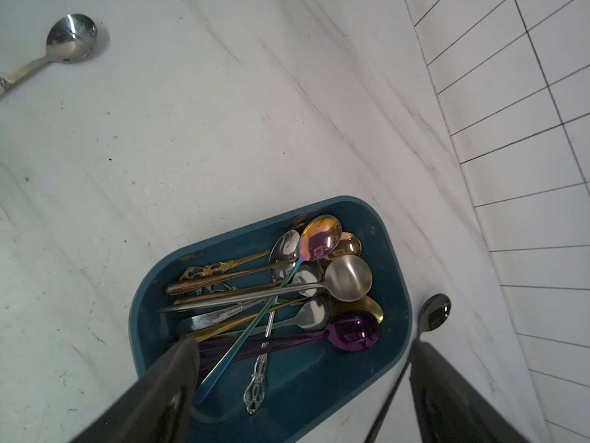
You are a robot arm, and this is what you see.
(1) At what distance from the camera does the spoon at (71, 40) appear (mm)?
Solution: The spoon at (71, 40) sits about 258 millimetres away.
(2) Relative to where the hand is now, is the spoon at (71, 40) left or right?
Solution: For the spoon at (71, 40), it's left.
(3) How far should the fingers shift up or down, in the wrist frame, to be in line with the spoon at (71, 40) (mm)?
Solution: Shift 105 millimetres up to line up.
